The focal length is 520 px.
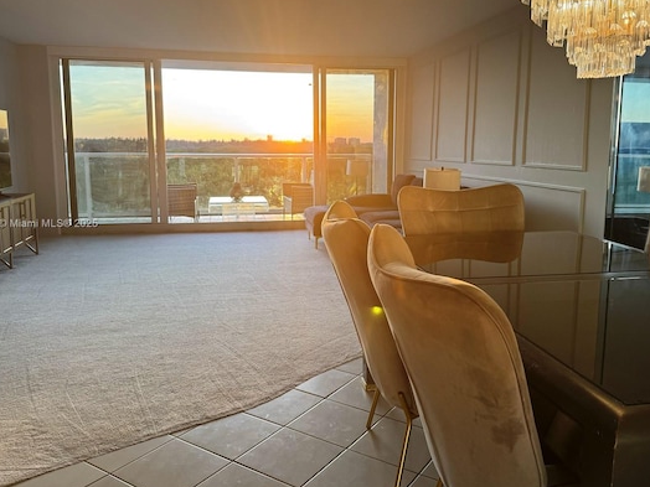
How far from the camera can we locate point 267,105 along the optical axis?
8.29 m

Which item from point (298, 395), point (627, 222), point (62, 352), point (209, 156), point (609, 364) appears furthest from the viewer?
point (209, 156)

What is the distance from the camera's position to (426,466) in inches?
77.9

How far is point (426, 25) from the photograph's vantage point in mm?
5442

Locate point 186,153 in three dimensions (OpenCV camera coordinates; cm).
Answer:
(-203, -133, 767)

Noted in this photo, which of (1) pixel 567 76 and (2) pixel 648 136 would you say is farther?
(1) pixel 567 76

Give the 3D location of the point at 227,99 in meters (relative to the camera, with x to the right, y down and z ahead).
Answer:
(-1.55, -2.30, 8.28)

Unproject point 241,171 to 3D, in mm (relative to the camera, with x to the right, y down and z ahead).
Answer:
(-1286, -1110, 8010)

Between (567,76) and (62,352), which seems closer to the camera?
(62,352)

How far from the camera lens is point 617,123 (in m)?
3.69

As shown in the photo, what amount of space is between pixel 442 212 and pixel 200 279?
8.93 feet

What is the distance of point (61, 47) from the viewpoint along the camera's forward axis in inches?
264

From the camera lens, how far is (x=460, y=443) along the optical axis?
42.3 inches

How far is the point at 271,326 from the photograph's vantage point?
3.50 metres

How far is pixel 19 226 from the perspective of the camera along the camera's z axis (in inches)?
211

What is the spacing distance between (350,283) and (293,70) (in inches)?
270

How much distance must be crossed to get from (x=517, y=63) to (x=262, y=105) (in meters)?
4.54

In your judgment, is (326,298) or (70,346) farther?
(326,298)

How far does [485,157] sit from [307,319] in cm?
296

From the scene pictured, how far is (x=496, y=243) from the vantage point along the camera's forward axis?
8.02 ft

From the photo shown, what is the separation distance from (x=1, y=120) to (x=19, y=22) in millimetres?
1045

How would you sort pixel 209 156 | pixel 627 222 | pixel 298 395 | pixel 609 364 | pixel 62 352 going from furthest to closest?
1. pixel 209 156
2. pixel 627 222
3. pixel 62 352
4. pixel 298 395
5. pixel 609 364

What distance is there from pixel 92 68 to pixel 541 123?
573 centimetres
